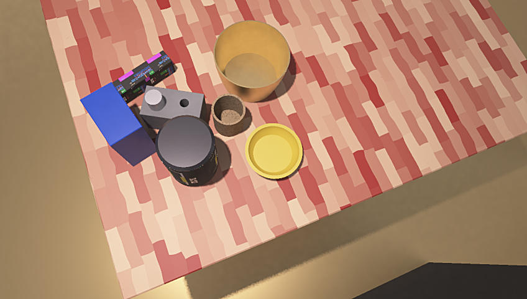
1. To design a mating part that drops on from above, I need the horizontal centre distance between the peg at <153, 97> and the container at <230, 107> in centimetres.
10 cm
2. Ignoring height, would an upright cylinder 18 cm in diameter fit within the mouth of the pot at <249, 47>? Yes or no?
no
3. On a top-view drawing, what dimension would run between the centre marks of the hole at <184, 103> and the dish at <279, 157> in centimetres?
15 cm
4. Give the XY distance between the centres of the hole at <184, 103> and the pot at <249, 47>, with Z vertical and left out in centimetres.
12 cm
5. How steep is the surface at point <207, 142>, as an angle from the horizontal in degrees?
0 degrees
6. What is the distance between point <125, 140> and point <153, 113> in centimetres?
7 cm
